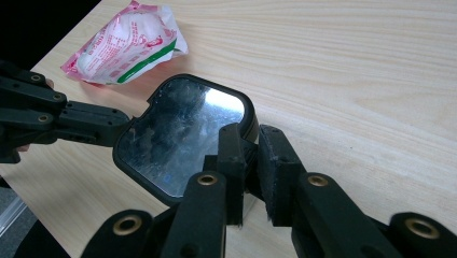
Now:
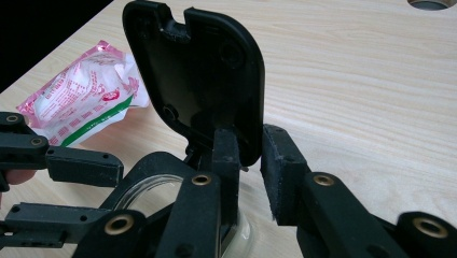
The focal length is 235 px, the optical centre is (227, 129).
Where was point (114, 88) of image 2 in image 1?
[156, 37]
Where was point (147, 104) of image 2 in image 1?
[187, 52]
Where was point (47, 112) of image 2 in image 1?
[92, 66]
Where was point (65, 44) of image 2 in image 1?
[95, 10]
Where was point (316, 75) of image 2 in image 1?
[356, 14]
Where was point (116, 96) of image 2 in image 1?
[160, 42]
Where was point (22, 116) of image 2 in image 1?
moved
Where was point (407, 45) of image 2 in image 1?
out of view
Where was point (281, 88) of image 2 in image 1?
[321, 29]
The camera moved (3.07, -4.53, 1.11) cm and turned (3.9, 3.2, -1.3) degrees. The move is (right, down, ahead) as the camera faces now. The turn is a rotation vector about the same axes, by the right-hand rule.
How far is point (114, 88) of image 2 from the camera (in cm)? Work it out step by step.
In image 1: (156, 37)
Lens distortion: small
Corrected for the turn = (156, 37) rotated by (-3.9, -3.2, 1.3) degrees = (145, 52)
Disparity in y = 52 - 88 = -36 px
Pixels from centre = 52 - 129 = -77 px
Depth = (focal length * move down - pixels from centre * move ahead) / disparity = (235 * (-4.53) - (-77) * 1.11) / (-36) = (-1064.55 - (-85.47)) / (-36) = -979.08 / (-36) = 27.2 cm
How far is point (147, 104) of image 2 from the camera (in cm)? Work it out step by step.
In image 1: (187, 52)
Lens distortion: small
Corrected for the turn = (187, 52) rotated by (-3.9, -3.2, 1.3) degrees = (176, 68)
Disparity in y = 68 - 104 = -36 px
Pixels from centre = 68 - 129 = -61 px
Depth = (focal length * move down - pixels from centre * move ahead) / disparity = (235 * (-4.53) - (-61) * 1.11) / (-36) = (-1064.55 - (-67.71)) / (-36) = -996.84 / (-36) = 27.7 cm
